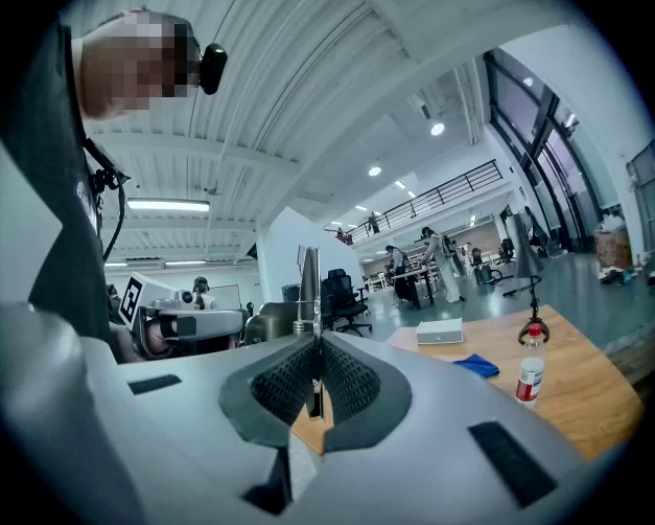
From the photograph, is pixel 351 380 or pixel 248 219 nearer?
pixel 351 380

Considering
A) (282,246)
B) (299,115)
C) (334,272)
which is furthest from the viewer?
(282,246)

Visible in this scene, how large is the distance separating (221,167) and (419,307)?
404.4cm

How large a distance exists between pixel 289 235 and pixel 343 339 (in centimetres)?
372.8

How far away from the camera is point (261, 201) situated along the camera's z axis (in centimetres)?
262.0

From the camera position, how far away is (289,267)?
3501 millimetres

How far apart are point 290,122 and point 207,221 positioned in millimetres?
2439

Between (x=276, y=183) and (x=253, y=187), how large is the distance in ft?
1.236

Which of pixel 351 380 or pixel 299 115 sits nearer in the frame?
pixel 351 380

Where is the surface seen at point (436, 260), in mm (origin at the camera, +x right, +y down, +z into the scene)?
(2031, -20, 2622)

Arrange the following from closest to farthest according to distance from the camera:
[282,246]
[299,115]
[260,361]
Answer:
[260,361] → [299,115] → [282,246]

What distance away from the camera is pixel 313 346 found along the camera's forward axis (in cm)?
9.6

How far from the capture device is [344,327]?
258.5 cm

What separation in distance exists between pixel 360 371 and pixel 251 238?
159.35 inches

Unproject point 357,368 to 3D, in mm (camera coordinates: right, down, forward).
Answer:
(15, 53, 70)

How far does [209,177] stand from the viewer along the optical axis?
1689 millimetres

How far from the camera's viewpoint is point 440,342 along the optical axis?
67.4cm

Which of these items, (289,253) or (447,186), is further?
(447,186)

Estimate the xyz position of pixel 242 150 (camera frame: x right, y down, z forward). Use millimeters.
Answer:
(-977, -1298, 1450)

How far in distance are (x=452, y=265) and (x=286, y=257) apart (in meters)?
3.377

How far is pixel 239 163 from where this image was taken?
59.35 inches

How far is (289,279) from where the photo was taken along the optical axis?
11.316 ft

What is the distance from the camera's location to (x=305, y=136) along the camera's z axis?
156.5 centimetres
